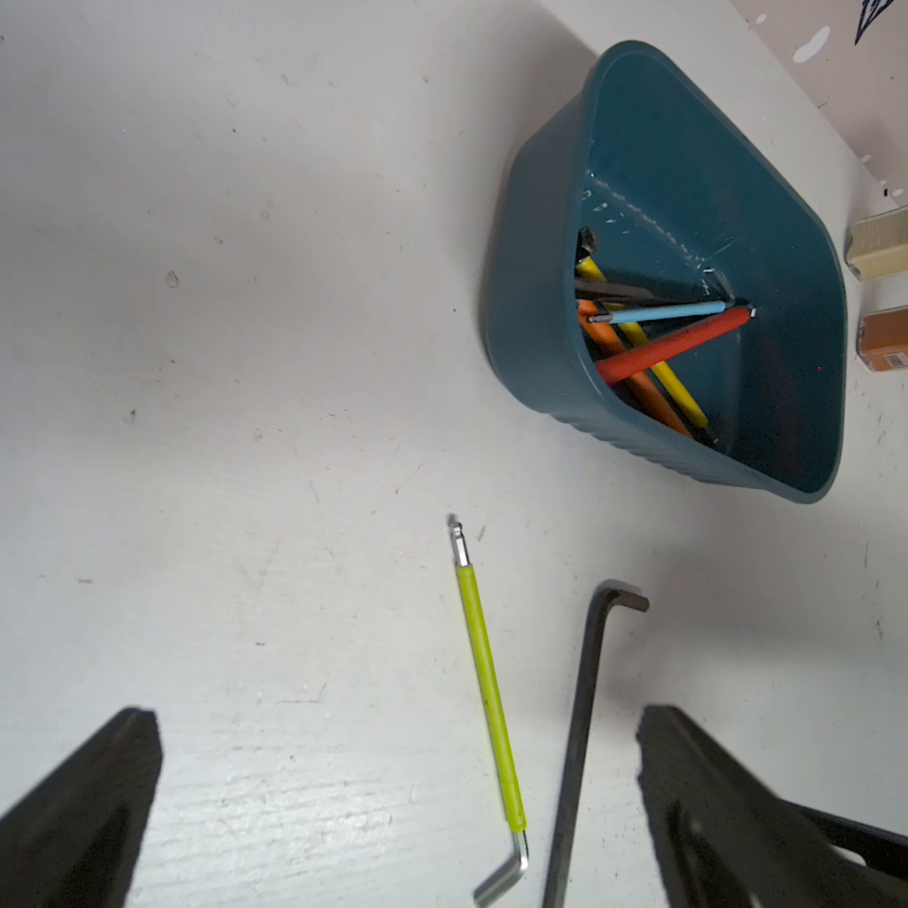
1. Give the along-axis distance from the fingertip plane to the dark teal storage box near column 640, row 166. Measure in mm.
251 millimetres.
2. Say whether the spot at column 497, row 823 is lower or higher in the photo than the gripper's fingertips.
Lower.
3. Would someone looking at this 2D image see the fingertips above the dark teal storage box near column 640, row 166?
No.
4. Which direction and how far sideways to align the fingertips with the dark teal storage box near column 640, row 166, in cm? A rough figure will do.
Right 13 centimetres.
